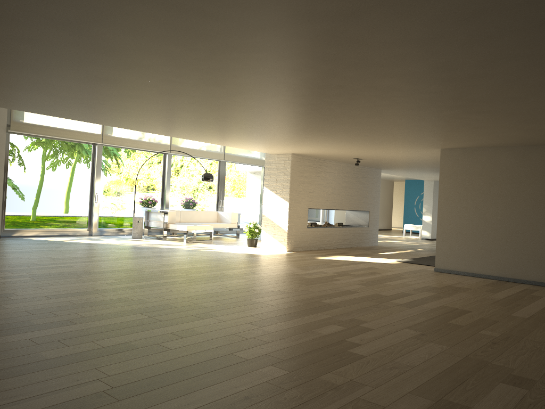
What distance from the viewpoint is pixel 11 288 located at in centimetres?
456

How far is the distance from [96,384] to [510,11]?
276 cm

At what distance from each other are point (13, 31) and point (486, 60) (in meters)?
3.04

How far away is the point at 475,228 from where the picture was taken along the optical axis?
7111mm

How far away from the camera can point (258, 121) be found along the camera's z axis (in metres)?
5.83

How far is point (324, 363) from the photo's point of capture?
286cm

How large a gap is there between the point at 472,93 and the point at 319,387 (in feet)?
9.09

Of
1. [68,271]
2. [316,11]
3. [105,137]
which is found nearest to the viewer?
[316,11]

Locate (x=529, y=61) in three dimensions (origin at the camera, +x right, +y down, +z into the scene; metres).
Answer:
(1.66, -0.88, 3.05)

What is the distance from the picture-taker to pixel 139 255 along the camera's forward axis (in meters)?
7.54

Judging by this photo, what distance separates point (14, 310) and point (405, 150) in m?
6.25

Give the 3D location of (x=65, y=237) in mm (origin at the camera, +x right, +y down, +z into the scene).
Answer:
(-4393, 824, 10026)

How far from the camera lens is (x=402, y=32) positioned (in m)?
2.67

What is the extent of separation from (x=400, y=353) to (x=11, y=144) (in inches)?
352

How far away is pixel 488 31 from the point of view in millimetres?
2580

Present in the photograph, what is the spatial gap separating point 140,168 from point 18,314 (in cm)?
820

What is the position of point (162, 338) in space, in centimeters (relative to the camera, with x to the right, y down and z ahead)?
(-74, 95, 320)

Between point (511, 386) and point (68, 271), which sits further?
point (68, 271)

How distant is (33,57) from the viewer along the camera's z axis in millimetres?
3541

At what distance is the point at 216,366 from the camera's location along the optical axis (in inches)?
107

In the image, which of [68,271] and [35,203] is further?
[35,203]

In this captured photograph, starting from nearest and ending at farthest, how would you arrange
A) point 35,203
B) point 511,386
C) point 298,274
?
1. point 511,386
2. point 298,274
3. point 35,203
